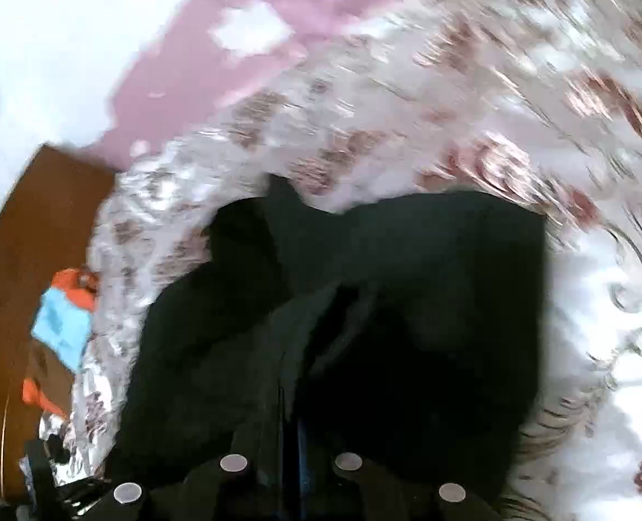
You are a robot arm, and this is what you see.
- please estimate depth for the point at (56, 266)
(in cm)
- 100.4 cm.
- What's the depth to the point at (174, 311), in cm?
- 40.6 cm.
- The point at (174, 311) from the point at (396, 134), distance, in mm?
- 358 mm.
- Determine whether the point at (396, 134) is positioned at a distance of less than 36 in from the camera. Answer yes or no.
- Yes.
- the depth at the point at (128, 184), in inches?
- 44.1 in.
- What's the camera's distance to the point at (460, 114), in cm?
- 33.0 cm.
